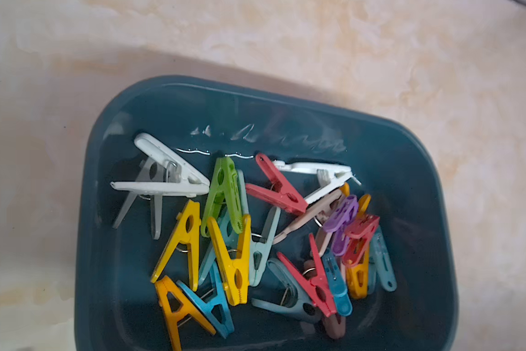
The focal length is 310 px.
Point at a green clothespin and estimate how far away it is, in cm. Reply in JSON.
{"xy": [223, 193], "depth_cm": 21.4}
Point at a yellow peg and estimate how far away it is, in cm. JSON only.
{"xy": [232, 267], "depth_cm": 19.7}
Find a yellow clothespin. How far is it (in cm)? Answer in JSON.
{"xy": [184, 235], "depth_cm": 20.0}
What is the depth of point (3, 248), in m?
0.17
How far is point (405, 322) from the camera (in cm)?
24.1
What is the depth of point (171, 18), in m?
0.24
